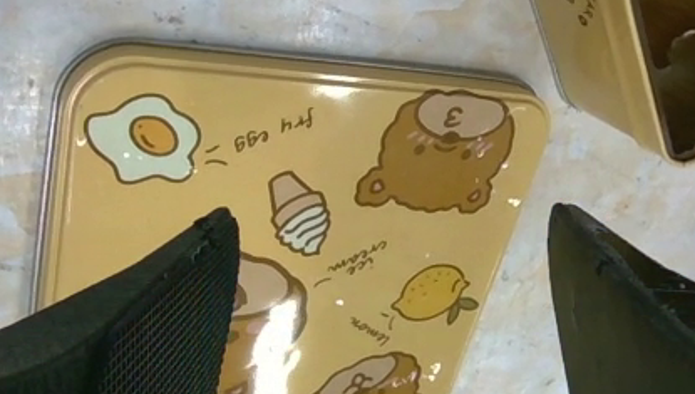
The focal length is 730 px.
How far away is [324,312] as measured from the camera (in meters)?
0.290

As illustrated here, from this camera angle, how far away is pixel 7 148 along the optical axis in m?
0.220

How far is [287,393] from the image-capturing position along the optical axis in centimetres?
30.4

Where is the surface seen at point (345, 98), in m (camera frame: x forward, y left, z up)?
(0.243, 0.000, 0.034)

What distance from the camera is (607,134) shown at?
1.069 ft

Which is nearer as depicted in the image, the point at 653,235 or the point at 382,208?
the point at 382,208

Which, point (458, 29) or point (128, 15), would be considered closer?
point (128, 15)

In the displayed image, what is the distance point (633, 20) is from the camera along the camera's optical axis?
0.717 feet

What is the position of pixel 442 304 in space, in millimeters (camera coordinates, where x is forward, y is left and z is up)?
(316, -42, -46)

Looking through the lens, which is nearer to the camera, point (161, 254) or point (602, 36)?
point (161, 254)

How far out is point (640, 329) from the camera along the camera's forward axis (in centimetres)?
9.7

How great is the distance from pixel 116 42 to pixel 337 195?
0.302ft

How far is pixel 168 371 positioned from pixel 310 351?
20.0 centimetres

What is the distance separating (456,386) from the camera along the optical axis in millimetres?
373

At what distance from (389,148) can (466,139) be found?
3.2 cm

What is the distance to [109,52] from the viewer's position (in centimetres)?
21.3

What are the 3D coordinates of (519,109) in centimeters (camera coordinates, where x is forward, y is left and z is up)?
(27.4, -6.7, 3.4)

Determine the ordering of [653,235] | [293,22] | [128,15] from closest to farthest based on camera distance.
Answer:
[128,15]
[293,22]
[653,235]

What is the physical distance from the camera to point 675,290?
0.100 metres

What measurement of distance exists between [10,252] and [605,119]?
0.710 feet

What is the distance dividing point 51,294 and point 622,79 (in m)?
0.203

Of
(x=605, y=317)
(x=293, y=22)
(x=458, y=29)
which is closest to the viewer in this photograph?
(x=605, y=317)

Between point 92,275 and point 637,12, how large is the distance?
0.629 ft
